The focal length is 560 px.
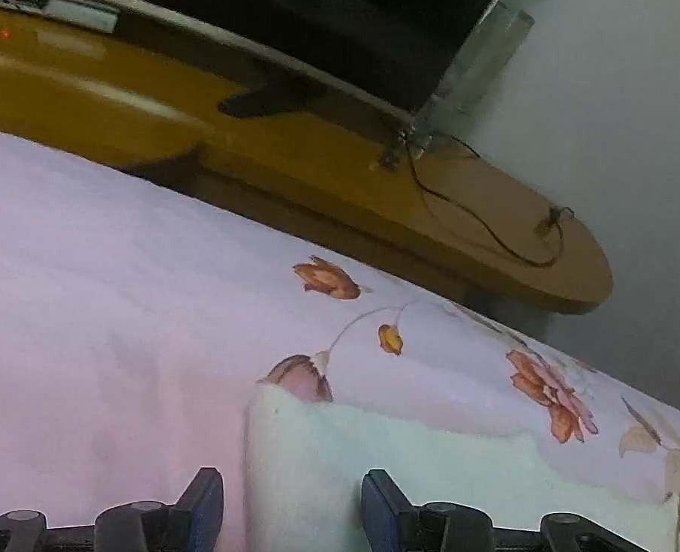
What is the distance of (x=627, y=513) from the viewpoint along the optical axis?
0.263m

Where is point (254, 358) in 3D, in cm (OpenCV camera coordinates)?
(-3.3, 3.1, 21.1)

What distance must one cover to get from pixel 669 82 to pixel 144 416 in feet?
3.836

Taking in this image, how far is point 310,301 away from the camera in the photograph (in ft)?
0.843

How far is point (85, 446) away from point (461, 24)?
26.44 inches

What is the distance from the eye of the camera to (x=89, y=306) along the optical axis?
7.37 inches

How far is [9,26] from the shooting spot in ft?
1.813

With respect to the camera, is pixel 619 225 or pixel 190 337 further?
pixel 619 225

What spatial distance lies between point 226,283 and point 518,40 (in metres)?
0.760

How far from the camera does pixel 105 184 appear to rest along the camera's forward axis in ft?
0.818

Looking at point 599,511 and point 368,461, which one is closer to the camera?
point 368,461

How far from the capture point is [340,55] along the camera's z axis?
67.2 centimetres

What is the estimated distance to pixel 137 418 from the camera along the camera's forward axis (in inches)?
6.40

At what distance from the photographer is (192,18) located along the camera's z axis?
2.046ft

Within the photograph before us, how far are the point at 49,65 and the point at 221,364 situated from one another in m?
0.502

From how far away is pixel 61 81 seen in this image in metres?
0.513

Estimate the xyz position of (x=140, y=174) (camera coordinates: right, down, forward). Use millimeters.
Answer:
(-171, -92, 465)

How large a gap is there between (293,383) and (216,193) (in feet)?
1.270

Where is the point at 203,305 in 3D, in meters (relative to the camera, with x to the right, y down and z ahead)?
(-0.054, 0.011, 0.219)

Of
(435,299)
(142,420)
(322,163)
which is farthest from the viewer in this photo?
(322,163)

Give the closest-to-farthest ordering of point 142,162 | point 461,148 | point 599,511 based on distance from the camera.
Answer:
point 599,511 < point 142,162 < point 461,148

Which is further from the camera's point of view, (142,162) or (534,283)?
(534,283)

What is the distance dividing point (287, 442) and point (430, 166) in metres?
0.701
